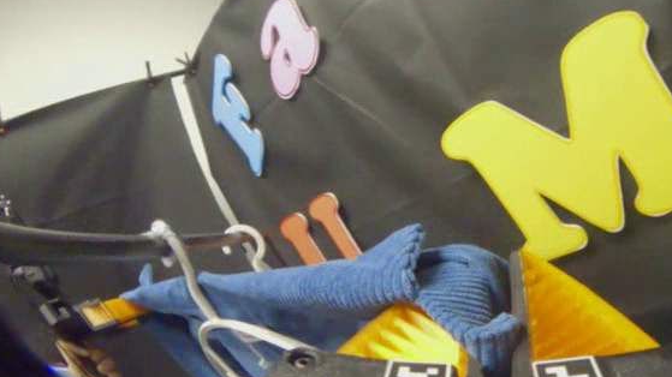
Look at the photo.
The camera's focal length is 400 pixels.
is the point at (334, 55) further away than 40 centimetres from cam
1) No
2) Yes
2
From where this photo was taken, how far away is the point at (362, 153)?
1) 387.2 centimetres
2) 222.0 centimetres
3) 73.0 centimetres
4) 127.3 centimetres
3
Figure out the depth difference between the point at (447, 105) and the closer point at (630, 43)
1) 72.2 centimetres
2) 23.5 centimetres
3) 49.7 centimetres
4) 34.2 centimetres
2
